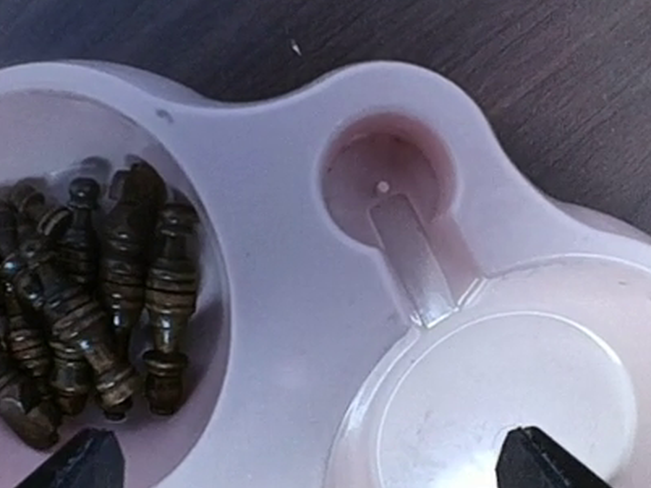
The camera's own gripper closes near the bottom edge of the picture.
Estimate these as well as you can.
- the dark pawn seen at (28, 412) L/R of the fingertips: Left.
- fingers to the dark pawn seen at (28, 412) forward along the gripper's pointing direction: 4.4 cm.
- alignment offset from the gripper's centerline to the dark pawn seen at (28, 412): Left 9.0 cm / down 4.4 cm.
